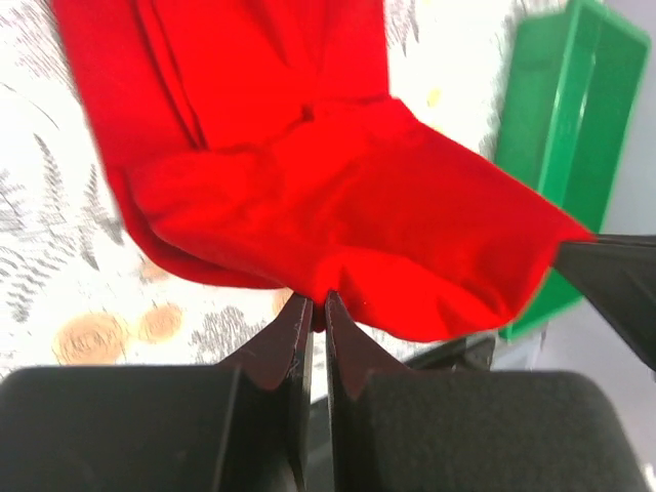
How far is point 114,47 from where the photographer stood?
0.667ft

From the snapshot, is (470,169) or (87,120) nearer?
(87,120)

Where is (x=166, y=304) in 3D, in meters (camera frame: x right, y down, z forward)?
(-0.100, 0.036, 0.262)

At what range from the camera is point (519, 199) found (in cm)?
23.1

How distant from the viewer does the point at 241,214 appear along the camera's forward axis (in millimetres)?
241

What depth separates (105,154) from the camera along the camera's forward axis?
8.43 inches

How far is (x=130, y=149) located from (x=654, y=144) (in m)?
0.665

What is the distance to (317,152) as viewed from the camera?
27.8 centimetres

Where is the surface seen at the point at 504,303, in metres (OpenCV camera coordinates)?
(0.099, 0.029, 0.213)

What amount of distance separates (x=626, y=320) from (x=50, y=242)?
12.15 inches

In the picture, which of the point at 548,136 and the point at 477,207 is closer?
the point at 477,207

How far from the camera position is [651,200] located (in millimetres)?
563

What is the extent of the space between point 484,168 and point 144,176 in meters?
0.204

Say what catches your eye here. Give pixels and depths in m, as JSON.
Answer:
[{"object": "red cloth", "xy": [338, 205], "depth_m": 0.269}]

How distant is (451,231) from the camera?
0.229 m

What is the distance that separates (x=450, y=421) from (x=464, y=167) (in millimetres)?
252

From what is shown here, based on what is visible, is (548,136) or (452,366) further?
(452,366)

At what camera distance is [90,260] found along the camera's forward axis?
0.226m
